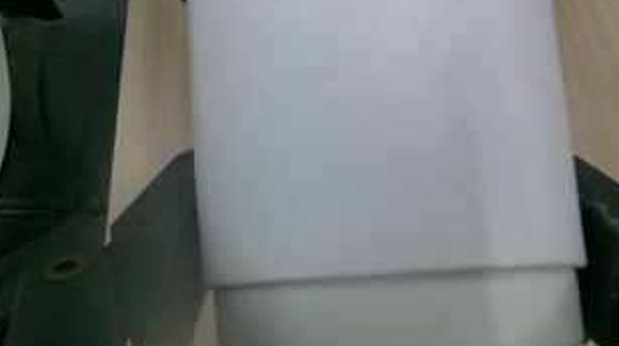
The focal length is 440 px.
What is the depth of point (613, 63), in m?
0.243
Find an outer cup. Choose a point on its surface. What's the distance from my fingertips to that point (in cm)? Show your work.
Where the fingertips would meet: pixel (364, 170), depth ≈ 11.2 cm
Outer cup: pixel (365, 87), depth ≈ 6.6 cm
Forward = object depth − fingertip depth = 6.6 − 11.2 = -4.6 cm
Right of the fingertips ≈ -0.3 cm
Down from the fingertips ≈ -1.5 cm
Straight-line distance = √(forward² + right² + down²) = √((-4.6)² + (-0.3)² + (-1.5)²) = 4.8 cm
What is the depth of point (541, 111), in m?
0.073
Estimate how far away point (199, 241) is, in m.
0.081
